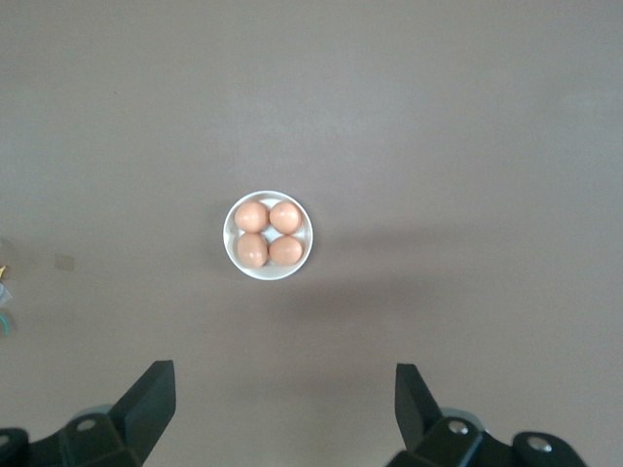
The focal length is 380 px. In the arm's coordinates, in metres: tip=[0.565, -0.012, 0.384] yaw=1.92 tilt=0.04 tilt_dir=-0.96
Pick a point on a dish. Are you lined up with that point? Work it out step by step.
Dish: pixel (269, 235)
Going straight down, the gripper lands at: (313, 243)
Error right in the image ≈ -0.062 m
Error up in the image ≈ 0.014 m
Image right, in the arm's axes = (cos(yaw), sin(yaw)) = (cos(1.92), sin(1.92)) = (-0.342, 0.940)
Image up, in the arm's axes = (-sin(yaw), cos(yaw)) = (-0.940, -0.342)
Move = error right × image right + error up × image up = -0.062 × (-0.342, 0.940) + 0.014 × (-0.940, -0.342) = (0.008, -0.063) m
Target = tip + move = (0.565, -0.012) + (0.008, -0.063) = (0.573, -0.075) m
Length of the move = √(0.008² + (-0.063)²) = 0.064 m
Lined up (within 0.02 m)? 0.064 ≥ 0.02, so no
